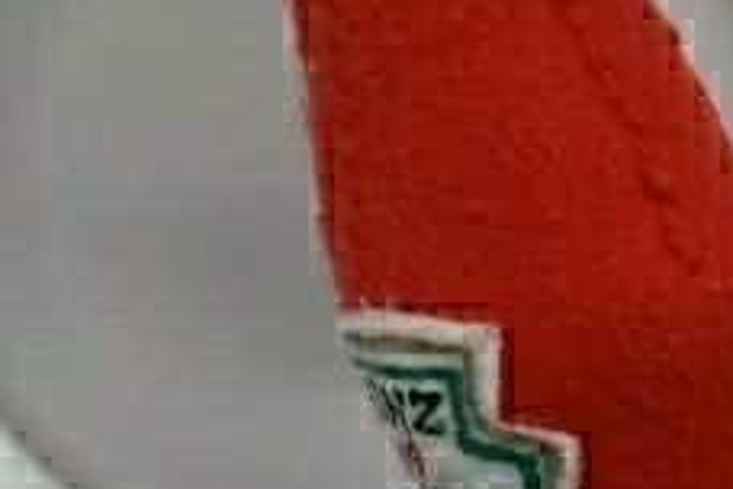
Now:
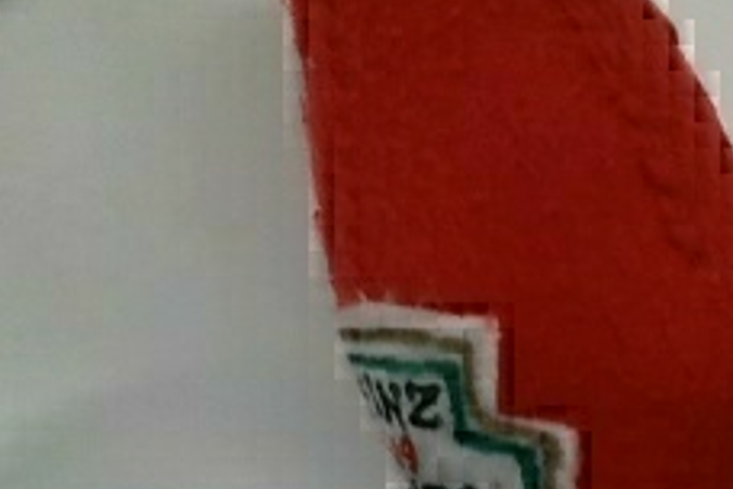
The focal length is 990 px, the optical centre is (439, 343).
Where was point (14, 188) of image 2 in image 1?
out of view
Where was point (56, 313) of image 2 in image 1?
out of view
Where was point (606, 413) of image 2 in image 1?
moved
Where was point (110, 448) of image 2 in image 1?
out of view
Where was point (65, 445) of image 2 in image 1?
out of view
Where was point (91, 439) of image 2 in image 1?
out of view
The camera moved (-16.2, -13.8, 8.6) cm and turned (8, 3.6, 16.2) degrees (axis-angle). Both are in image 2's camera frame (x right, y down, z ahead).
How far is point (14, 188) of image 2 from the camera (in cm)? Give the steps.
In image 1: out of view, so can't triangulate
Depth ≈ 21.6 cm
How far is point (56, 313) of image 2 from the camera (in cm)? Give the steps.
In image 1: out of view, so can't triangulate
Depth ≈ 21.6 cm
